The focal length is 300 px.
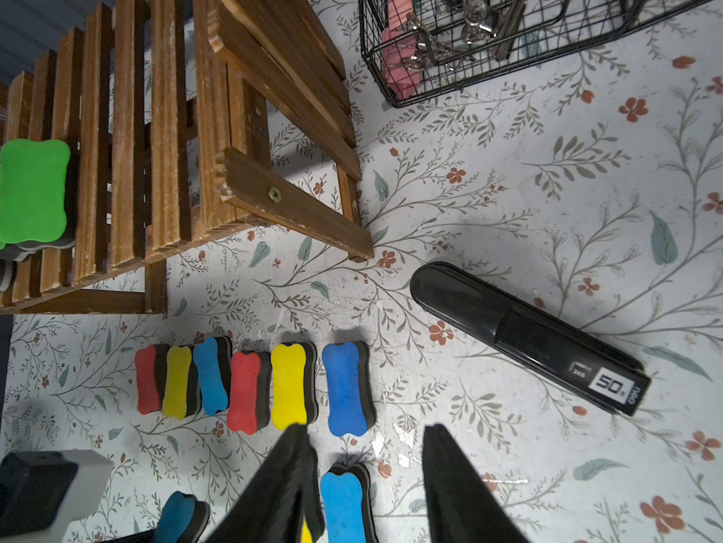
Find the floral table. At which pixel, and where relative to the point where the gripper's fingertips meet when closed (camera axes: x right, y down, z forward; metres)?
(260, 303), offset (-0.112, -0.017, 0.236)

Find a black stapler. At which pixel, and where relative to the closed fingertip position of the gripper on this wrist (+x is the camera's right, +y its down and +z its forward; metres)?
[526,338], offset (0.098, -0.011, 0.087)

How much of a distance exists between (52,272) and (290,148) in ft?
0.741

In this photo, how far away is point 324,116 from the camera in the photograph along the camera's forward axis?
0.253 m

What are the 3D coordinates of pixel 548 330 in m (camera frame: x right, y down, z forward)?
(0.113, 0.033, 0.181)

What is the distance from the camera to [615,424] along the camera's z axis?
199mm

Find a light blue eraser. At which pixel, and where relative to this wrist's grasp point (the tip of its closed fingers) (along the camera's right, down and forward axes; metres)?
(342, 508), offset (-0.018, 0.129, 0.153)

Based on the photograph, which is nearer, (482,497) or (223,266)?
(482,497)

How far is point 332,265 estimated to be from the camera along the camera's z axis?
30.2cm

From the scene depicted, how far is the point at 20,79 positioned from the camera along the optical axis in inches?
11.51

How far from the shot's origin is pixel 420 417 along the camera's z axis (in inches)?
9.87

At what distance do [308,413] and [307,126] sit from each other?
22.2cm

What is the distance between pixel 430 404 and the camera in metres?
0.249

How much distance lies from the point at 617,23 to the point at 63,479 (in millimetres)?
467

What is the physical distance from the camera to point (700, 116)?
0.199 m

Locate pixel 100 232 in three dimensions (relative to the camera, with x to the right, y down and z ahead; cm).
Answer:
(-17.8, -2.5, 21.2)

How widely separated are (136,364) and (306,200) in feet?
1.081

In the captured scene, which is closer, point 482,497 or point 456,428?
point 482,497

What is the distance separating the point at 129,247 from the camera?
190 mm

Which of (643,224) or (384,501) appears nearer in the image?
(643,224)

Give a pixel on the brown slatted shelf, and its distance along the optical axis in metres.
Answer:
(160, 141), 0.191 metres
